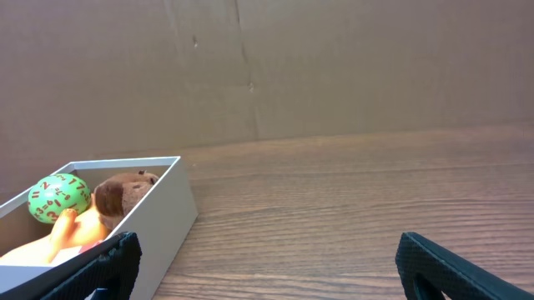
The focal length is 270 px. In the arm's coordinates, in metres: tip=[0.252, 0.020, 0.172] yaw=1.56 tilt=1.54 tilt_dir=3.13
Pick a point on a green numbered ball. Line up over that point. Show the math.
Green numbered ball: pixel (60, 192)
Spot straight below the gripper: below the image
Error right in the image ≈ -0.271 m
Error up in the image ≈ 0.207 m
Image right, in the arm's axes = (cos(yaw), sin(yaw)) = (cos(1.56), sin(1.56)) = (0.011, 1.000)
Image up, in the arm's axes = (-sin(yaw), cos(yaw)) = (-1.000, 0.011)
Move = error right · image right + error up · image up = -0.271 · (0.011, 1.000) + 0.207 · (-1.000, 0.011) = (-0.210, -0.269) m
Goal = tip + move = (0.252, 0.020) + (-0.210, -0.269) = (0.042, -0.249) m
Length of the move = √((-0.210)² + (-0.269)²) = 0.341 m
Lined up to begin with (within 0.02 m)? 0.341 ≥ 0.02, so no
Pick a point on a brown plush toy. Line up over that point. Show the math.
Brown plush toy: pixel (123, 190)
Spot straight below the gripper: below the image
Error right in the image ≈ -0.175 m
Error up in the image ≈ 0.185 m
Image right, in the arm's axes = (cos(yaw), sin(yaw)) = (cos(1.56), sin(1.56)) = (0.011, 1.000)
Image up, in the arm's axes = (-sin(yaw), cos(yaw)) = (-1.000, 0.011)
Move = error right · image right + error up · image up = -0.175 · (0.011, 1.000) + 0.185 · (-1.000, 0.011) = (-0.187, -0.173) m
Goal = tip + move = (0.252, 0.020) + (-0.187, -0.173) = (0.065, -0.153) m
Length of the move = √((-0.187)² + (-0.173)²) = 0.255 m
Lined up to begin with (within 0.02 m)? 0.255 ≥ 0.02, so no
